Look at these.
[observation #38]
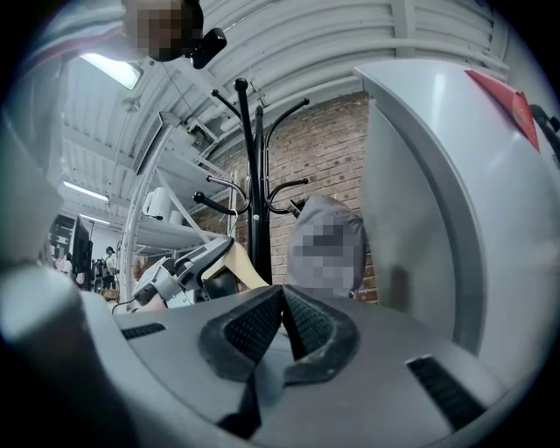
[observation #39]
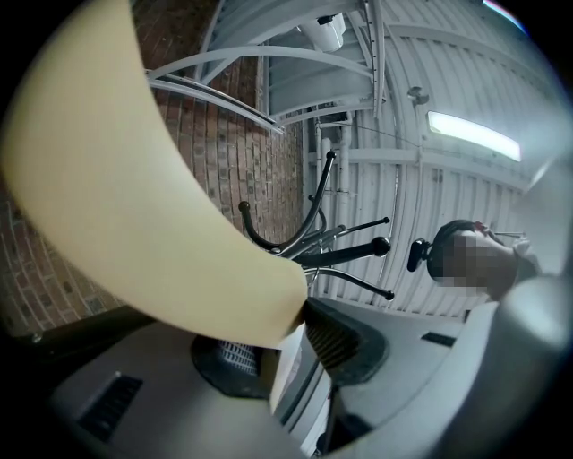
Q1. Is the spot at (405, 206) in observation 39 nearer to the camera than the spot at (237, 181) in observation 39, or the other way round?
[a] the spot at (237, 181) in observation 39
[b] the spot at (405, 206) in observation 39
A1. [a] the spot at (237, 181) in observation 39

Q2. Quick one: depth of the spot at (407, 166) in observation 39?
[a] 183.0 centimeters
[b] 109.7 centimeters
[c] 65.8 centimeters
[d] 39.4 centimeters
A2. [b] 109.7 centimeters

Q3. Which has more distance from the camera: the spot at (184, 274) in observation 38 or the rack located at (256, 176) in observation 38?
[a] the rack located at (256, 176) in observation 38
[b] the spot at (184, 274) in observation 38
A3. [a] the rack located at (256, 176) in observation 38

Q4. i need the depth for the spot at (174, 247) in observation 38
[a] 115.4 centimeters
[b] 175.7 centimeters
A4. [a] 115.4 centimeters

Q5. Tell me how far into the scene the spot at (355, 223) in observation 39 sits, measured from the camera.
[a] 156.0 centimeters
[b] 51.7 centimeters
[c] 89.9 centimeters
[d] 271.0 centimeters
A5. [a] 156.0 centimeters

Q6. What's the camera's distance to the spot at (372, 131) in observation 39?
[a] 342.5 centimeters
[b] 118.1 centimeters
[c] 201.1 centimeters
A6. [b] 118.1 centimeters

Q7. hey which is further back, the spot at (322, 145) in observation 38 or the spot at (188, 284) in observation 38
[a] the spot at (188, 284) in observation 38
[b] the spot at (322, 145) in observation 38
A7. [b] the spot at (322, 145) in observation 38

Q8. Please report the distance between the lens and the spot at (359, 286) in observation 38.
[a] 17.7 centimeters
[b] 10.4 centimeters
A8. [a] 17.7 centimeters

